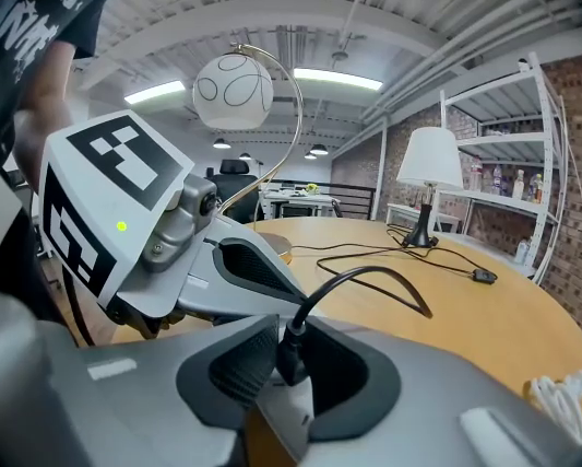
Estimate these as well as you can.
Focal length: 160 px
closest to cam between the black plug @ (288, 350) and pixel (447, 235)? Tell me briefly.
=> The black plug @ (288, 350), by the look of it.
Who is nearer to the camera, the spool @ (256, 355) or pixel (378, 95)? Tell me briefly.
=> I can't spot any spool.
